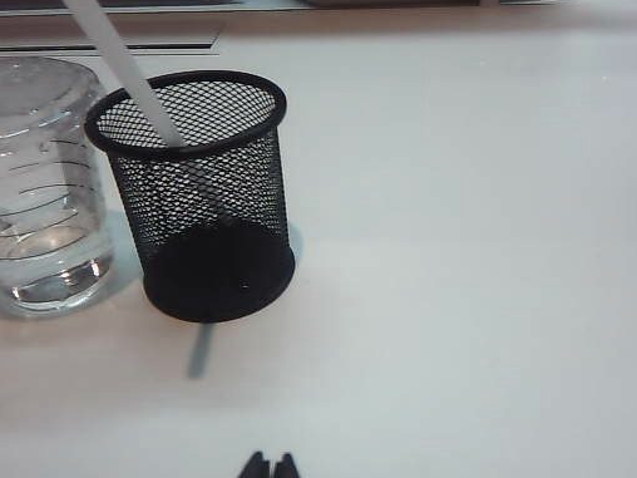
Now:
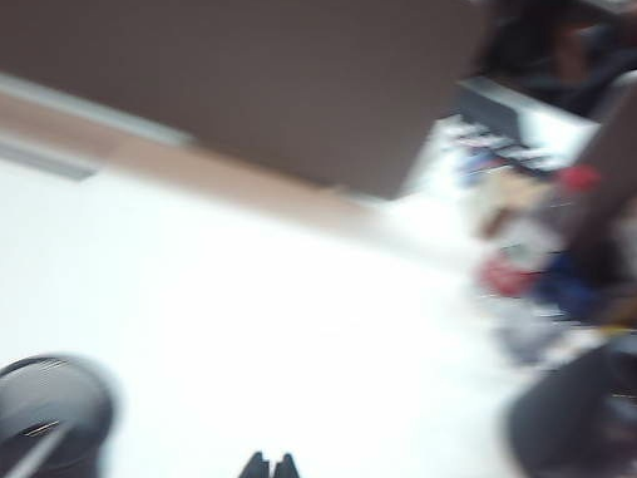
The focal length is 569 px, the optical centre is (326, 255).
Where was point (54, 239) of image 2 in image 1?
hidden
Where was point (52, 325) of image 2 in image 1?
hidden
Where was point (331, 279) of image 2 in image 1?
[522, 62]
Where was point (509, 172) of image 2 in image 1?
out of view
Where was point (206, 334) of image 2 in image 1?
[381, 128]
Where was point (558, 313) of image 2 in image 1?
out of view
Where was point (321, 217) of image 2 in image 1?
[483, 24]
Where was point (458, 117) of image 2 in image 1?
out of view
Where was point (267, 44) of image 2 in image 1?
out of view
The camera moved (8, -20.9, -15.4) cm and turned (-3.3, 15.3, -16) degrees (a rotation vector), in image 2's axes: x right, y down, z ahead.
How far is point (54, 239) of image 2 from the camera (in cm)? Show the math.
Match in image 1: hidden, so can't triangulate
Depth by eye ≈ 61.8 cm
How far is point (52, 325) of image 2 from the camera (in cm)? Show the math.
Match in image 1: hidden, so can't triangulate
Depth by eye ≈ 54.1 cm
